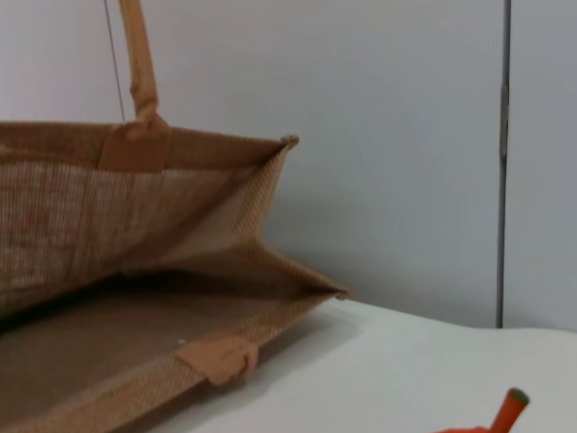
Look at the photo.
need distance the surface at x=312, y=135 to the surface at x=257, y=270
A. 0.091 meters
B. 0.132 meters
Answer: B
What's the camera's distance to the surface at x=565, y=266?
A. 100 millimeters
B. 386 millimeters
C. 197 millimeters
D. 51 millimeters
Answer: B
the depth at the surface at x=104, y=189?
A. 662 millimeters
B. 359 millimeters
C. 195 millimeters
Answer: B
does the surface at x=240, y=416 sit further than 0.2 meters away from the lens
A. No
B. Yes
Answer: B
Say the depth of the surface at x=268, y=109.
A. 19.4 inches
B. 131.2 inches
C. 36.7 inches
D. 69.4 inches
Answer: A
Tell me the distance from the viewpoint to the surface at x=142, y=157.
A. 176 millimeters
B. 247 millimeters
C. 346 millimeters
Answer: C
